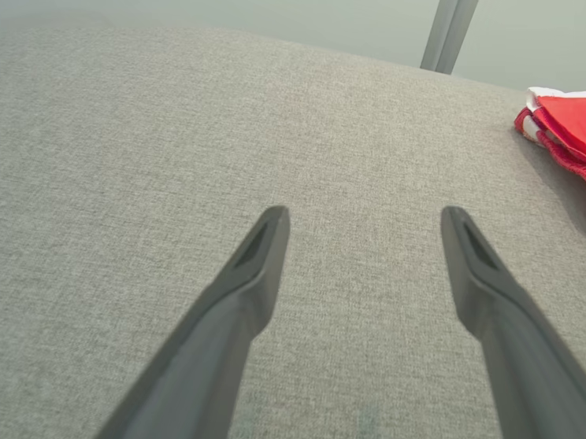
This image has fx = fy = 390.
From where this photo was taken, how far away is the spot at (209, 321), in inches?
3.0 in
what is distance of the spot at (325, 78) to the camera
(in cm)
34.9 cm
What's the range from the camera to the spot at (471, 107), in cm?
33.4 cm
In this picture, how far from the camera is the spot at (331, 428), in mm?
151 mm
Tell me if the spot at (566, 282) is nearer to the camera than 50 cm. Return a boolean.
True
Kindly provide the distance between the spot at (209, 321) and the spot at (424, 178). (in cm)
20.7 cm
